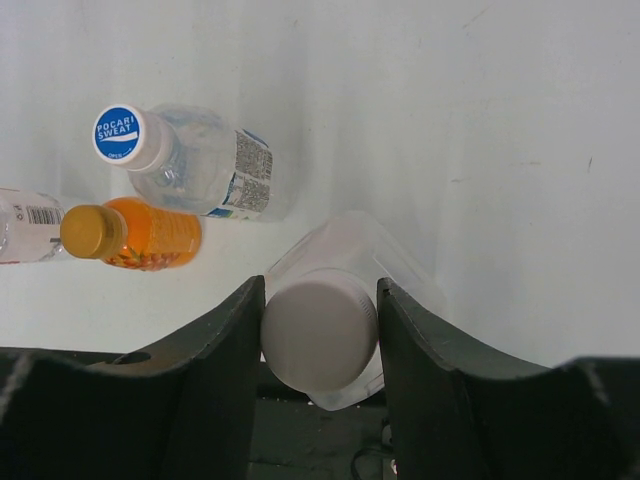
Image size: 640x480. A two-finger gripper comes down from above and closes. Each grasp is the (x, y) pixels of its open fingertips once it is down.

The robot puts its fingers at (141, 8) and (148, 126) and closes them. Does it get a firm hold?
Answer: No

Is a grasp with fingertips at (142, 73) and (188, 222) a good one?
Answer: Yes

